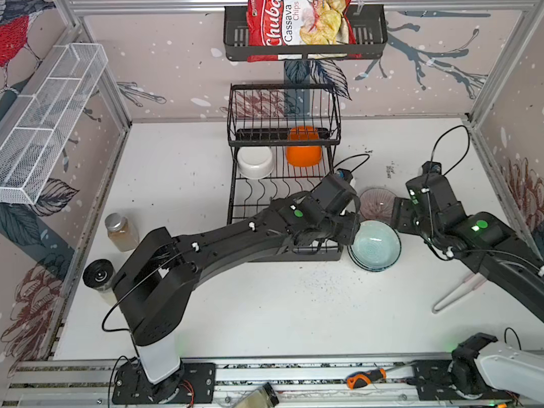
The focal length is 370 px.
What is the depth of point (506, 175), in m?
1.12
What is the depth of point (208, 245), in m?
0.50
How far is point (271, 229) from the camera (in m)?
0.56
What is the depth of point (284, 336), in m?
0.81
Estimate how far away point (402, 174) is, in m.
1.09
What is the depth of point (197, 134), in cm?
123.0
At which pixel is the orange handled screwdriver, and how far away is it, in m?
(361, 379), 0.734 m
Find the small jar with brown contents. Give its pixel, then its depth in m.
(122, 232), 0.878 m
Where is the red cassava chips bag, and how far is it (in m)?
(284, 23), 0.884 m
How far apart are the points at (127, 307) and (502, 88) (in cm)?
117.7
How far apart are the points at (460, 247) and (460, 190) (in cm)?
57.0
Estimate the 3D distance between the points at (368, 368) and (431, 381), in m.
0.12
